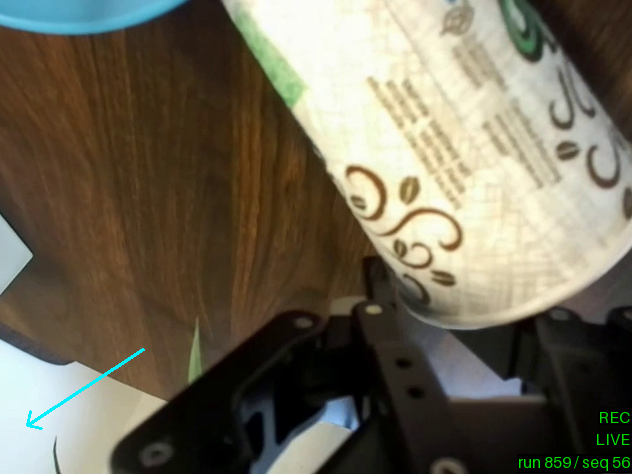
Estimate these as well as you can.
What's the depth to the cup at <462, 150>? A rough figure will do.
12 cm
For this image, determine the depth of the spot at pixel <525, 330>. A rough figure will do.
12 cm
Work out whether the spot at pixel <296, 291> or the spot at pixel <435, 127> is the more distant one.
the spot at pixel <296, 291>
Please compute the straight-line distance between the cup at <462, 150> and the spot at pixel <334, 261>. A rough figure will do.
17 cm
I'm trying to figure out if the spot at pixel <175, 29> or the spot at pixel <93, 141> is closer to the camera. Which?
the spot at pixel <175, 29>
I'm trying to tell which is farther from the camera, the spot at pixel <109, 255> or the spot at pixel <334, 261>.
the spot at pixel <109, 255>
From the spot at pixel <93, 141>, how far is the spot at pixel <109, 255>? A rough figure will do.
10 cm
